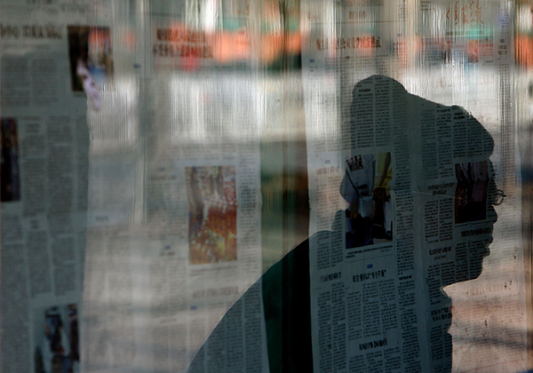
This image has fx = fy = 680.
Prompt: What gripper opening do I need for the small printed photo at pixel x=211, y=214?
A) 0.032m
B) 0.016m
C) 0.123m
D) 0.062m
Response: D

Prompt: Compute the real length of the small printed photo at pixel x=211, y=214.
A) 0.256m
B) 0.523m
C) 1.069m
D) 0.125m
Response: D

Prompt: How much distance separates the camera from the small printed photo at pixel x=211, y=214?
A) 1.737m
B) 0.880m
Response: B

